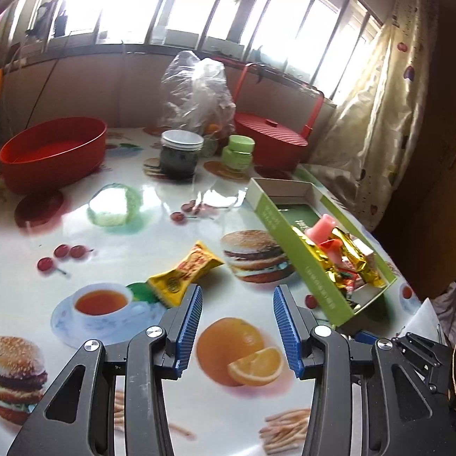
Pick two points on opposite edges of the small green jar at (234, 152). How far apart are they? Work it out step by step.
Real span: about 5.7 cm
Edges: (222, 150), (252, 156)
Apparent span = sqrt((252 - 222)^2 + (156 - 150)^2) = 31 px
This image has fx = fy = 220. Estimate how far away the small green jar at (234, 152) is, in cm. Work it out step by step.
Depth = focal length * real span / apparent span = 220 * 5.7 / 31 = 40.5 cm
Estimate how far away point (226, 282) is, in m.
0.22
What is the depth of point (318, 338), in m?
0.07
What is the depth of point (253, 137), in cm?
44.1
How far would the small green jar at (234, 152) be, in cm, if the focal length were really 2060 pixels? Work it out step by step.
Depth = focal length * real span / apparent span = 2060 * 5.7 / 31 = 378.8 cm
